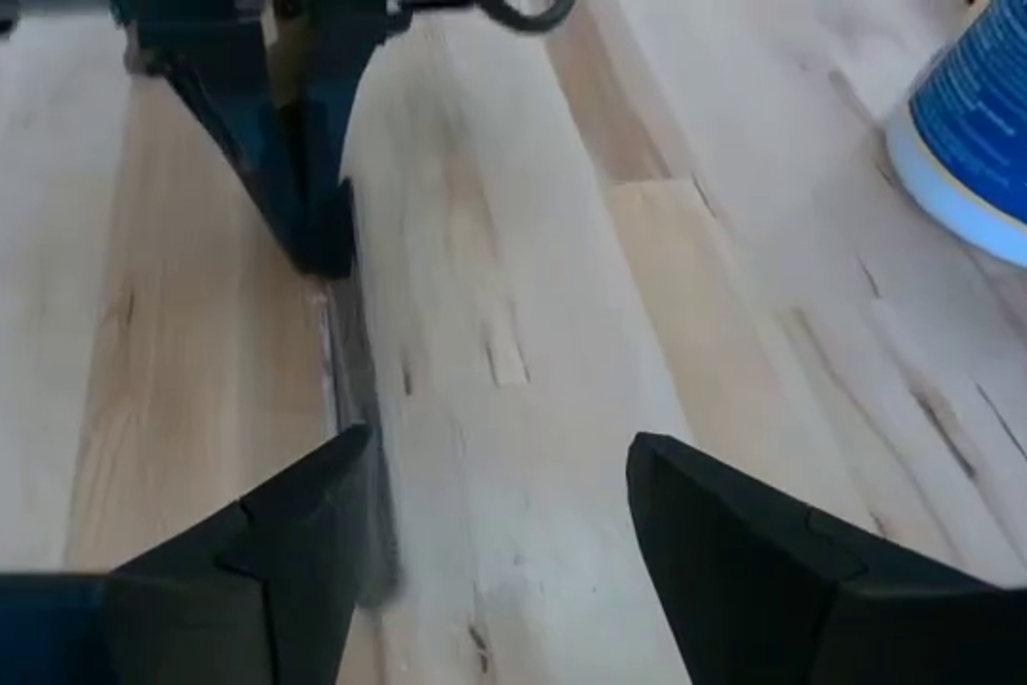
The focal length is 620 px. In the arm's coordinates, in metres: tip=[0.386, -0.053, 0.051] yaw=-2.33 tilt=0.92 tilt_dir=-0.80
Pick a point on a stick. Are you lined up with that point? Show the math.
Stick: at (352, 391)
Going straight down, the gripper lands at: (470, 543)
Gap right in the image ≈ -0.035 m
Gap up in the image ≈ 0.044 m
Image right, in the arm's axes = (cos(yaw), sin(yaw)) = (cos(-2.33), sin(-2.33)) = (-0.688, -0.725)
Image up, in the arm's axes = (-sin(yaw), cos(yaw)) = (0.725, -0.688)
Move = gap right × image right + gap up × image up = -0.035 × (-0.688, -0.725) + 0.044 × (0.725, -0.688) = (0.056, -0.005) m
Target = tip + move = (0.386, -0.053) + (0.056, -0.005) = (0.442, -0.058) m
Distance to move = √(0.056² + (-0.005)²) = 0.056 m
Lined up (within 0.02 m)? 0.056 ≥ 0.02, so no
